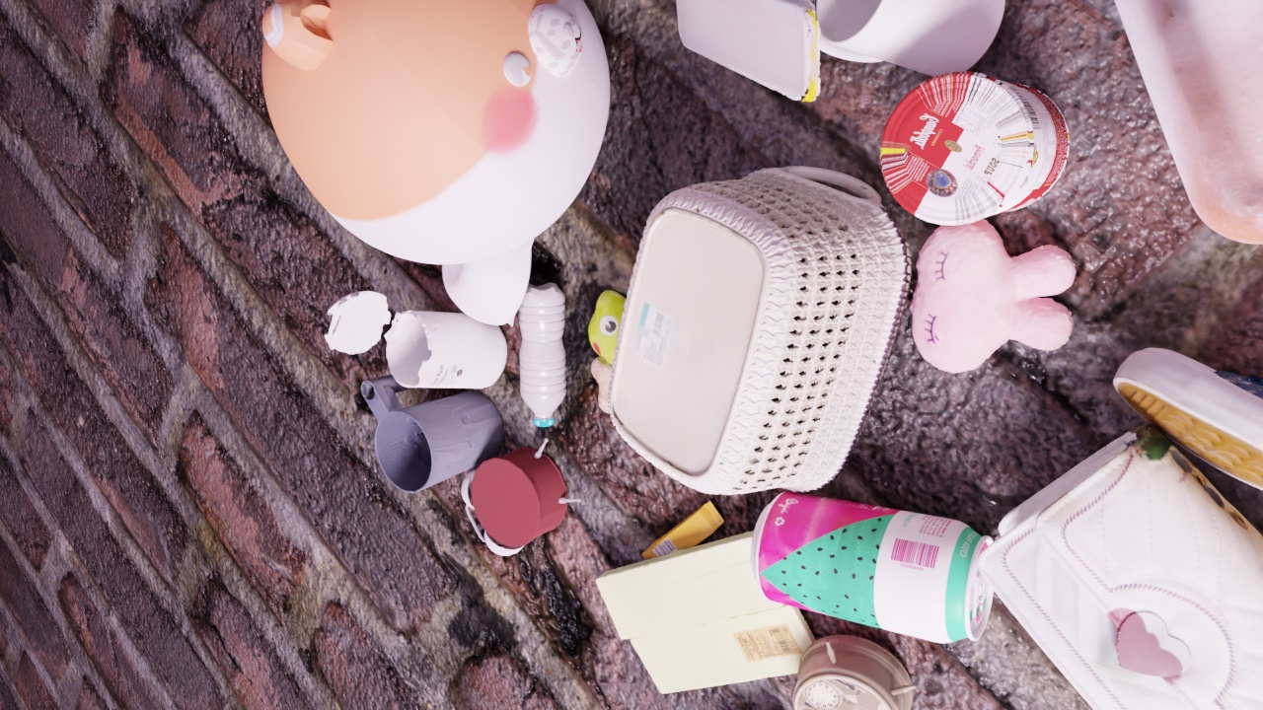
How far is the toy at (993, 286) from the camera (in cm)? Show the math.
Endpoints: (911, 319), (1073, 319)
Real size: about 11.0 cm
Size in pixels = 1073 - 911 = 162 px
Focal length: about 910 px
Depth = focal length * real size / size in pixels = 910 * 11.0 / 162 = 61.8 cm
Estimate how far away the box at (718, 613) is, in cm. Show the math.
Endpoints: (638, 658), (800, 612)
Real size: about 15.0 cm
Size in pixels = sqrt((800 - 638)^2 + (658 - 612)^2) = 168 px
Depth = focal length * real size / size in pixels = 910 * 15.0 / 168 = 81.2 cm
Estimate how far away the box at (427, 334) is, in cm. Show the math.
Endpoints: (330, 324), (504, 367)
Real size: about 17.4 cm
Size in pixels = sqrt((504 - 330)^2 + (367 - 324)^2) = 179 px
Depth = focal length * real size / size in pixels = 910 * 17.4 / 179 = 88.5 cm
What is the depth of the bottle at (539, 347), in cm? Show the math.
Endpoints: (541, 285), (543, 427)
Real size: about 13.5 cm
Size in pixels = sqrt((543 - 541)^2 + (427 - 285)^2) = 142 px
Depth = focal length * real size / size in pixels = 910 * 13.5 / 142 = 86.5 cm
